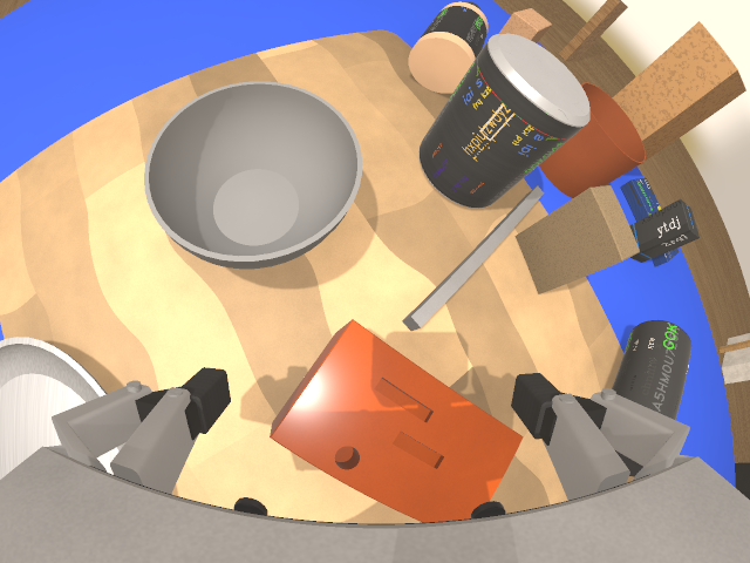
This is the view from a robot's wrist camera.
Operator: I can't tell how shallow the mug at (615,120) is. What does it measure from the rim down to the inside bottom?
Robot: roughly 0.07 meters
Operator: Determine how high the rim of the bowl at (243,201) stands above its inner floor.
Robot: roughly 0.05 meters
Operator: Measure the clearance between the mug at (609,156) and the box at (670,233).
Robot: roughly 0.06 meters
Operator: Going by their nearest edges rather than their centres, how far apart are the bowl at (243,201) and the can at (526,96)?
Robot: roughly 0.07 meters
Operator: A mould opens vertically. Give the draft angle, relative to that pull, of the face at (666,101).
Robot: roughly 0 deg
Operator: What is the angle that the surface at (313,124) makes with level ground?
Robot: roughly 73 deg
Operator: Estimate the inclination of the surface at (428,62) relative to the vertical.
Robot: roughly 0 deg
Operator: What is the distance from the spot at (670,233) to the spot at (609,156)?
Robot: roughly 0.11 meters
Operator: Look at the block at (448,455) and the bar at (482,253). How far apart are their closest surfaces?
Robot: roughly 0.03 meters
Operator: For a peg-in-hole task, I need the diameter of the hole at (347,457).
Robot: roughly 0.01 meters
